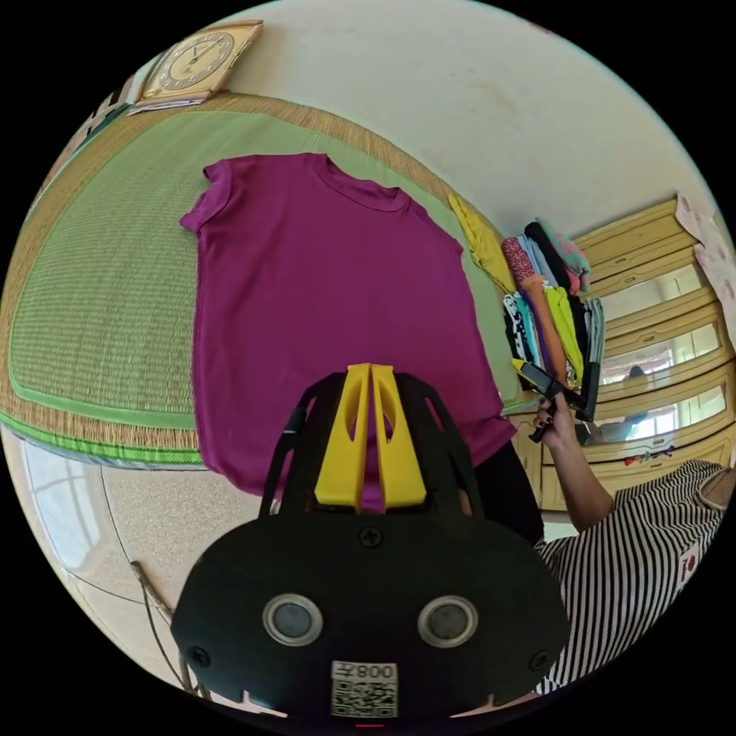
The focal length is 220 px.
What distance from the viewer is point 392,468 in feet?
0.232

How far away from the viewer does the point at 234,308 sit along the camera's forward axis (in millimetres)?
192

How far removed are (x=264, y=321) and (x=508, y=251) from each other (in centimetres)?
123.3

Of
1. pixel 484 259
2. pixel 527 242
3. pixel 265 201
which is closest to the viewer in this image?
pixel 265 201

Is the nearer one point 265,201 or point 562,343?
point 265,201

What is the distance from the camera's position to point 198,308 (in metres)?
0.169

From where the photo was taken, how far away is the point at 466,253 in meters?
0.602

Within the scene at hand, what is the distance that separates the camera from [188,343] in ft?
0.519

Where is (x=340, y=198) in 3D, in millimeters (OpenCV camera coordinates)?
(-60, -328, 320)

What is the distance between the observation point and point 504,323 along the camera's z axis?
0.653 meters

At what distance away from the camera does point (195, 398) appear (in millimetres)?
153

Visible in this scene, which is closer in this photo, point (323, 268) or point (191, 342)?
point (191, 342)

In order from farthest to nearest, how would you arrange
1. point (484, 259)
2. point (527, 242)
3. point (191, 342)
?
point (527, 242), point (484, 259), point (191, 342)

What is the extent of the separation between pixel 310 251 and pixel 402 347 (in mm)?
192

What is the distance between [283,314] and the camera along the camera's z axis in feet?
0.735

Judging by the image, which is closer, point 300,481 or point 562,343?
point 300,481

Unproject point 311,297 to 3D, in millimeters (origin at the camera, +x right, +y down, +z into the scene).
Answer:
(-75, -95, 249)

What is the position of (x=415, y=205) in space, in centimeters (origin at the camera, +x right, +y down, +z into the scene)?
(11.1, -43.8, 44.8)

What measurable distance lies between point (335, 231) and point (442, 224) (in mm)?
461

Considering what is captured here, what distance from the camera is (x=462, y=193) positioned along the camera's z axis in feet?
2.637

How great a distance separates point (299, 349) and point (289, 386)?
0.141 feet

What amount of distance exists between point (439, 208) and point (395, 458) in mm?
823

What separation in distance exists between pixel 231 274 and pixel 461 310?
0.428 meters
